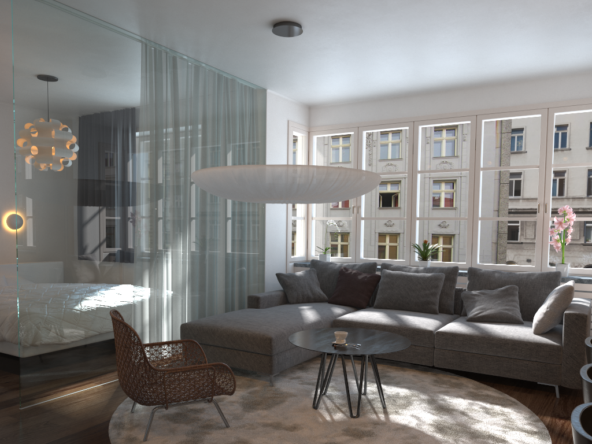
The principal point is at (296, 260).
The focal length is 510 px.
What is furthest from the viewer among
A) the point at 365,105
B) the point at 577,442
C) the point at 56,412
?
the point at 365,105

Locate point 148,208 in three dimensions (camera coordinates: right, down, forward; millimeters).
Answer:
(-1245, -435, 4326)

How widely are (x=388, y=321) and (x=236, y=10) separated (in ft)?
9.17

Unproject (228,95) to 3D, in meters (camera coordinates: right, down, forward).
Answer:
(-0.68, -1.66, 5.15)

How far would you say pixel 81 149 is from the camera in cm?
375

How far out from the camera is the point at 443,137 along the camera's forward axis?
60078 millimetres

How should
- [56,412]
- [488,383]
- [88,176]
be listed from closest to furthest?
[56,412] < [88,176] < [488,383]

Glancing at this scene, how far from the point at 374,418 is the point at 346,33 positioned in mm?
2927

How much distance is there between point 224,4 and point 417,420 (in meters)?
3.11

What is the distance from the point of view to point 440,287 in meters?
5.00

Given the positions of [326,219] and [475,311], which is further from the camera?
[326,219]

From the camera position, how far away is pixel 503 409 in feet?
11.6

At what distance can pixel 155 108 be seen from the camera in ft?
14.2

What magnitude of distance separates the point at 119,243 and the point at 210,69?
77.6 inches

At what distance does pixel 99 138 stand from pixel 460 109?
12.3 ft

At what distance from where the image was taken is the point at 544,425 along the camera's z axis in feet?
10.8

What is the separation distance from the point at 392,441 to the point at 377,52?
3253mm

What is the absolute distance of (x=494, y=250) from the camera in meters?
56.6

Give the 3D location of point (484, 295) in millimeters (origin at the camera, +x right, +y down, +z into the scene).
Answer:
(1736, 320, 4716)

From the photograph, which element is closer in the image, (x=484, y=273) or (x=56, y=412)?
(x=56, y=412)

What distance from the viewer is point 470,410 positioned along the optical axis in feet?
11.5

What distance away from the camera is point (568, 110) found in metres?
5.02

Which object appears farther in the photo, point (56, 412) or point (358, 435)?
point (56, 412)
